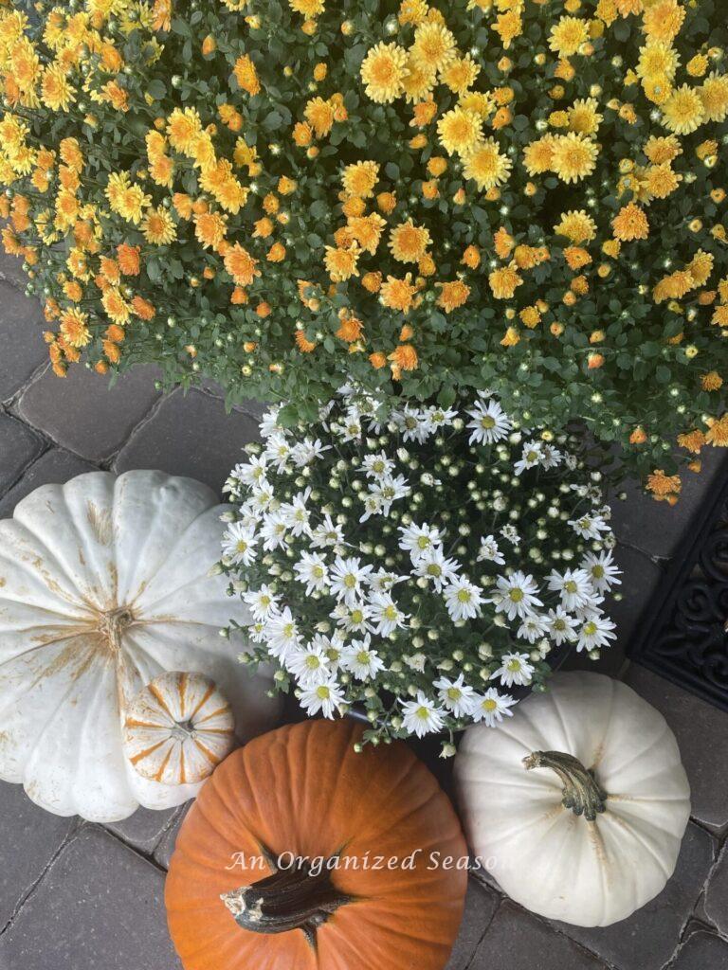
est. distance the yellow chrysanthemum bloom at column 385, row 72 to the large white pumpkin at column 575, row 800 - 58.7cm
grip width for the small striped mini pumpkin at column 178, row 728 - 9.1cm
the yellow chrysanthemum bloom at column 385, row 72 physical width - 4.4cm
